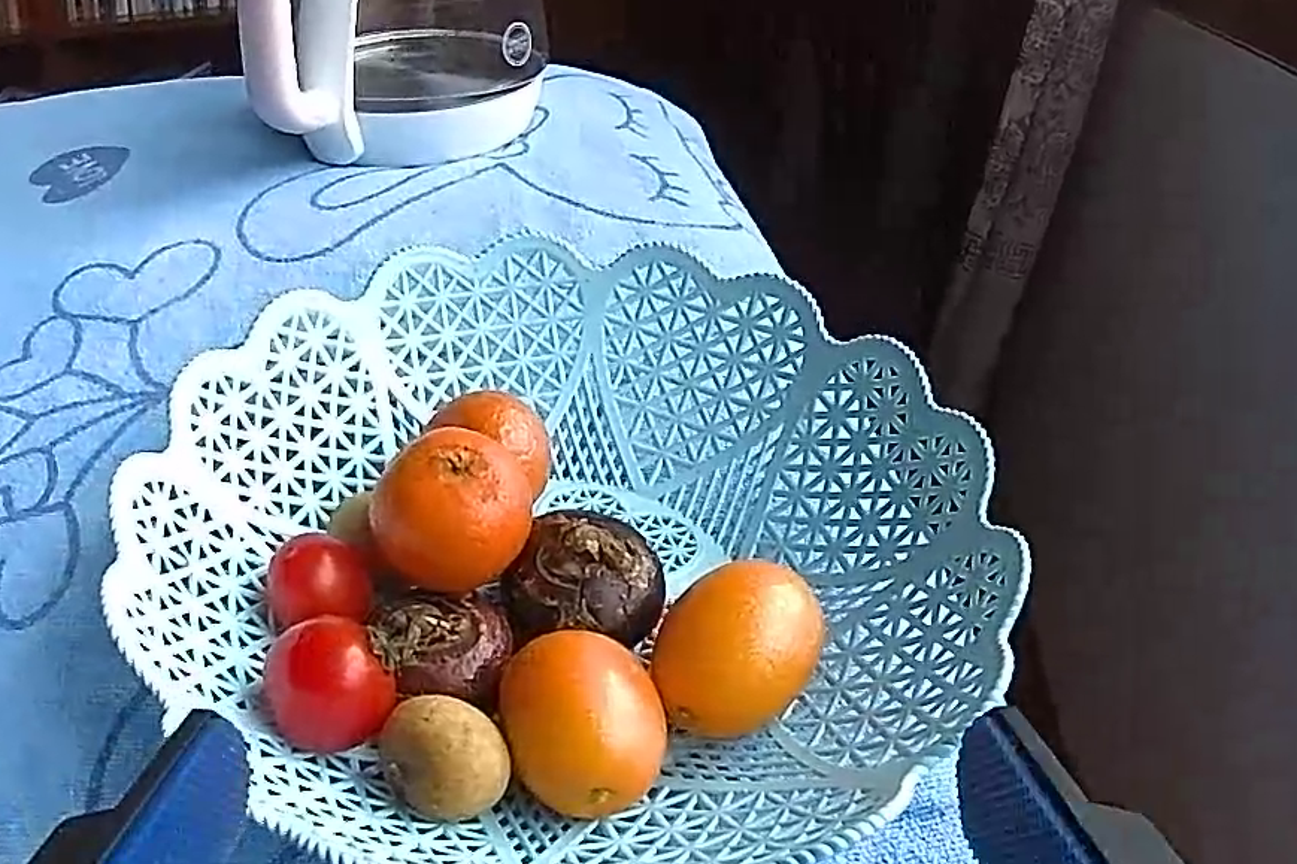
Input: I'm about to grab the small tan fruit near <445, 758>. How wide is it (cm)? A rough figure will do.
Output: 3 centimeters
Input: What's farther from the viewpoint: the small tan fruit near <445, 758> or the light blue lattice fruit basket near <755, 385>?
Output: the light blue lattice fruit basket
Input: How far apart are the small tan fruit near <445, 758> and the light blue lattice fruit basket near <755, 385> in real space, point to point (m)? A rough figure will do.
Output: 0.16 meters
